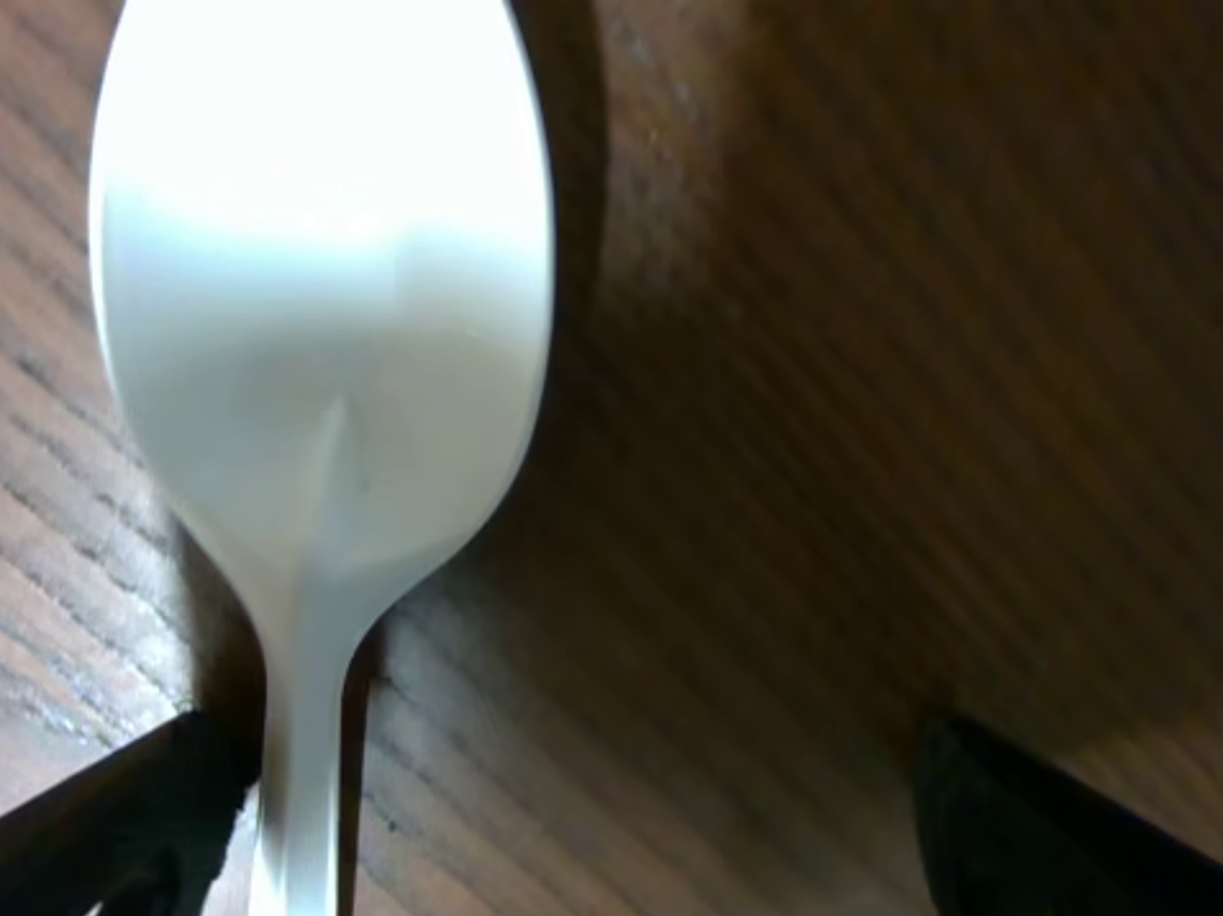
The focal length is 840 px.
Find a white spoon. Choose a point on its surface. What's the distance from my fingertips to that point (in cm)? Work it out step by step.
Where the fingertips would meet: at (555, 758), depth: about 9.5 cm
White spoon: at (321, 201), depth: about 6.9 cm
Ahead = object depth - fingertip depth = 6.9 - 9.5 = -2.6 cm
Right of the fingertips: about -1.9 cm
Down from the fingertips: about -5.6 cm
Straight-line distance = sqrt(ahead^2 + right^2 + down^2) = sqrt((-2.6)^2 + (-1.9)^2 + (-5.6)^2) = 6.5 cm
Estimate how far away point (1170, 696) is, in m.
0.096
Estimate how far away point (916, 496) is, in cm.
8.7
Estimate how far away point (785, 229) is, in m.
0.078
